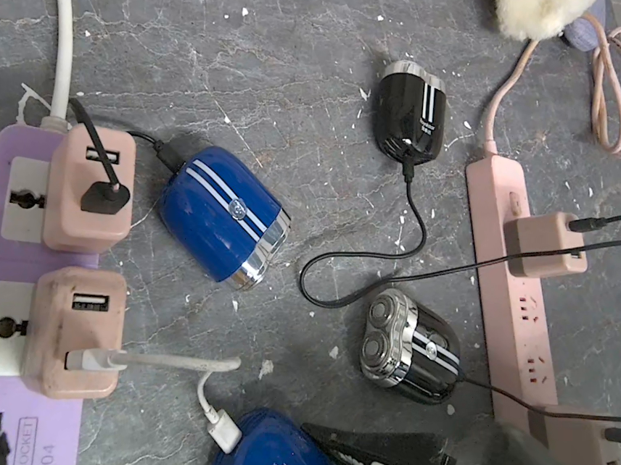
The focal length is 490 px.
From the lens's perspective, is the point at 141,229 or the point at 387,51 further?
the point at 387,51

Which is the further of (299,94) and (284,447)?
(299,94)

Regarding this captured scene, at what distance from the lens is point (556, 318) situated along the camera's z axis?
48.8cm

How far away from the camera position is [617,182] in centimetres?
62.5

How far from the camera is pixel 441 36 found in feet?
1.499

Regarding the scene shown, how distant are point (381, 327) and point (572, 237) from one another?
159 millimetres

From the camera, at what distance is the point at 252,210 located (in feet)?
0.855

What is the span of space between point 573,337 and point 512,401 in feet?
0.472

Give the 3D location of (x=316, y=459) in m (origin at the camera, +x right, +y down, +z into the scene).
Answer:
(0.000, 0.105, 0.259)

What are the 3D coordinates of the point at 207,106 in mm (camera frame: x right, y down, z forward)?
(-65, -74, 290)

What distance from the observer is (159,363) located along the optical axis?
7.71 inches

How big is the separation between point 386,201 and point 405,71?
0.092 m

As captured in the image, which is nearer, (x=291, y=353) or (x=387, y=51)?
(x=291, y=353)

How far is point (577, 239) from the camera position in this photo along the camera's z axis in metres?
0.378

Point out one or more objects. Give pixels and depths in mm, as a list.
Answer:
- pink adapter (74, 332): 157 mm

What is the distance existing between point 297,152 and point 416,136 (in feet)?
0.304

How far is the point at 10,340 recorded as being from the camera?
0.183 m

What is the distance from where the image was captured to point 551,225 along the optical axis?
377 mm
